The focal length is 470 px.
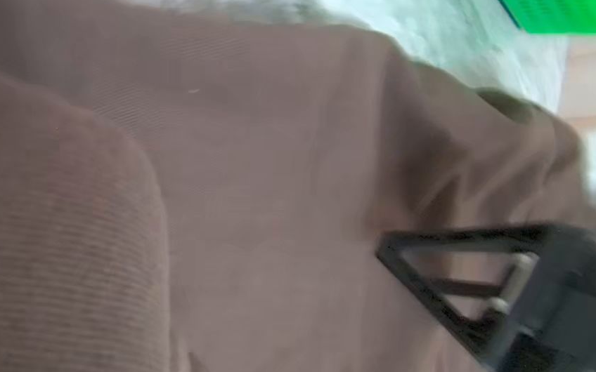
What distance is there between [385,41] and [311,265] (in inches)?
4.91

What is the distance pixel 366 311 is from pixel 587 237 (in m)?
0.116

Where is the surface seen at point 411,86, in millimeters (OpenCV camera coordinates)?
(60, -53, 316)

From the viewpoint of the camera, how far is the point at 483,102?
0.375 m

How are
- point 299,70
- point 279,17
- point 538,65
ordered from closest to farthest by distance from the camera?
point 299,70
point 279,17
point 538,65

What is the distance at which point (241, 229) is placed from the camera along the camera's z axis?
9.06 inches

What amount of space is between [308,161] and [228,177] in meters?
0.056

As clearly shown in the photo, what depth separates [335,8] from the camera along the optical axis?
0.306m

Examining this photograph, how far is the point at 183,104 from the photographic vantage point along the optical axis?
0.655 ft

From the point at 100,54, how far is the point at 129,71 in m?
0.014

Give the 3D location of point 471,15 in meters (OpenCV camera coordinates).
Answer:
(0.128, -0.126, 0.455)

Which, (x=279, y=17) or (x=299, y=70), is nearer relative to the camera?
(x=299, y=70)

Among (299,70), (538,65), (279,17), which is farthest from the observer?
(538,65)

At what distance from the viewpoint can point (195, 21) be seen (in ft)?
0.652

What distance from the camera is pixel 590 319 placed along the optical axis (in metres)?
0.247

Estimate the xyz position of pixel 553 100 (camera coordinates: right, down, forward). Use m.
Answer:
(0.253, -0.081, 0.623)

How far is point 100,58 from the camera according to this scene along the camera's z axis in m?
0.167

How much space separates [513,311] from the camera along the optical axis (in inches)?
9.46

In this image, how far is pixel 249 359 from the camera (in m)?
0.234

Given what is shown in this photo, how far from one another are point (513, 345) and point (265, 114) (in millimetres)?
154

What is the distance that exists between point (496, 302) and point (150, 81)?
182 mm

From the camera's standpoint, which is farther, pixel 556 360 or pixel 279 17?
pixel 279 17
